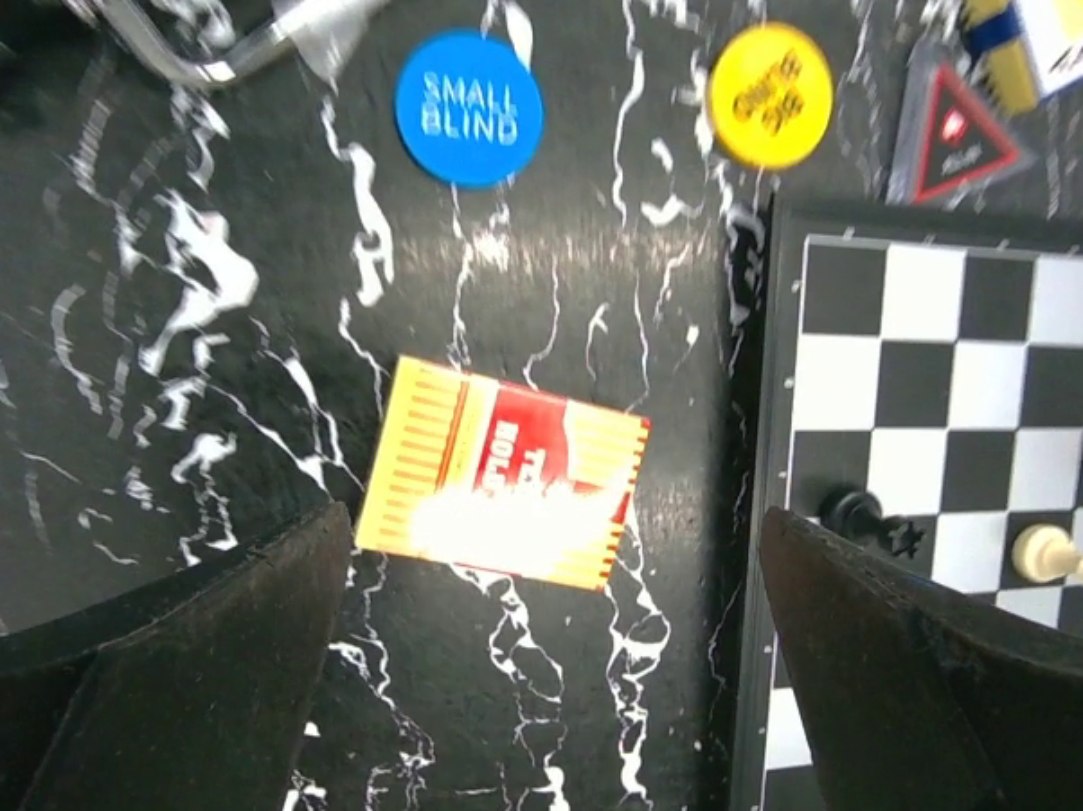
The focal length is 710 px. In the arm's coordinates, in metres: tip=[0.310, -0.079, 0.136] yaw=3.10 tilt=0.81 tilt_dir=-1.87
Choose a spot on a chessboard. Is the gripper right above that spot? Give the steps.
Chessboard: pixel (954, 360)
Where the gripper would land: (483, 462)
Offset right in the picture ~ 0.190 m
Offset up in the picture ~ 0.037 m
Picture right, in the arm's axes = (cos(yaw), sin(yaw)) = (cos(3.10), sin(3.10)) = (-0.999, 0.042)
Picture up, in the arm's axes = (-sin(yaw), cos(yaw)) = (-0.042, -0.999)
Move = offset right * picture right + offset up * picture up = 0.190 * (-0.999, 0.042) + 0.037 * (-0.042, -0.999) = (-0.191, -0.029) m
Goal = tip + move = (0.310, -0.079) + (-0.191, -0.029) = (0.119, -0.108) m
Distance to move = sqrt((-0.191)**2 + (-0.029)**2) = 0.193 m
Lined up (within 0.02 m)? 0.193 >= 0.02, so no
